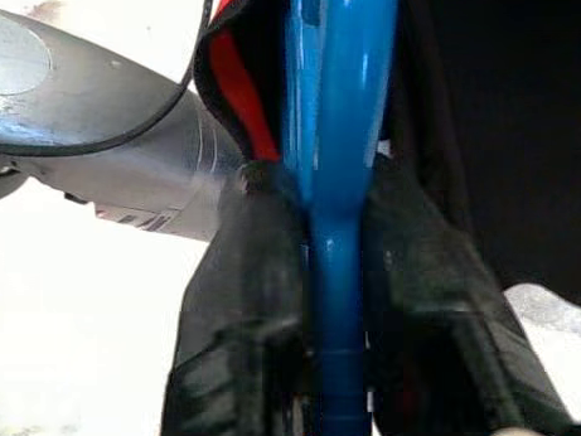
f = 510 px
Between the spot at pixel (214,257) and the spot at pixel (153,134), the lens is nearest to the spot at pixel (214,257).
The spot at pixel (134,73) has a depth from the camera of 27.1 cm.
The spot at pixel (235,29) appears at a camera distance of 9.7 cm.
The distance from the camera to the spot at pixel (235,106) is 11.0 cm.
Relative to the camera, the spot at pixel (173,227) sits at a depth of 30.8 cm.
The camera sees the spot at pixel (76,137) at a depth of 24.1 cm.
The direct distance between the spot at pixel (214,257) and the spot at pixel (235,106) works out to 5.2 cm.
